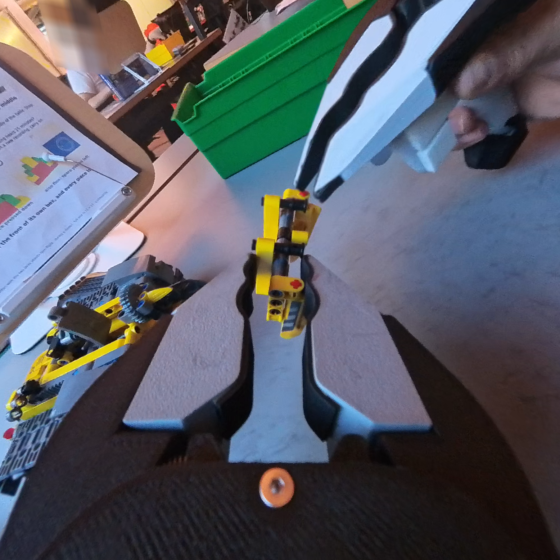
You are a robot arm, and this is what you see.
checking depth order, the stand near (9, 182) or the dark grid plate near (28, 451) nearer the camera? Use a full sentence.

In the comparison between the stand near (9, 182) and the dark grid plate near (28, 451), the closer to the camera is the dark grid plate.

Roughly how far is the dark grid plate near (28, 451) from pixel (529, 438) in the actual scene? Use a full sentence.

The direct distance between the dark grid plate near (28, 451) and pixel (529, 438) works out to 27.2 centimetres.

i need the depth for pixel (529, 438)
Use a full sentence.

From the look of it, pixel (529, 438) is 12.3 centimetres from the camera.

I want to know how far pixel (3, 37) is from the camera. Tell me briefly.

The distance between the lens and pixel (3, 37) is 475.6 centimetres.

Could you figure out which of pixel (376, 343) and pixel (185, 35) is farther away? Use a full sentence.

Measured from the camera, the farther of pixel (376, 343) and pixel (185, 35) is pixel (185, 35).

